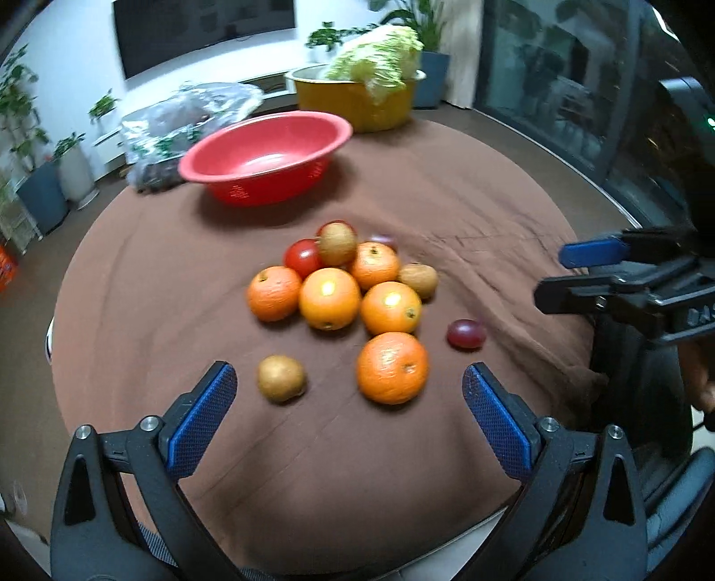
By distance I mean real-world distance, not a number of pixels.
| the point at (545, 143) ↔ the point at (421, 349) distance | 2.592 m |
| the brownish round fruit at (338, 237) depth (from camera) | 0.177 m |
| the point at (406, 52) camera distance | 0.294 m |
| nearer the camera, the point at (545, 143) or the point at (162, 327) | the point at (162, 327) |
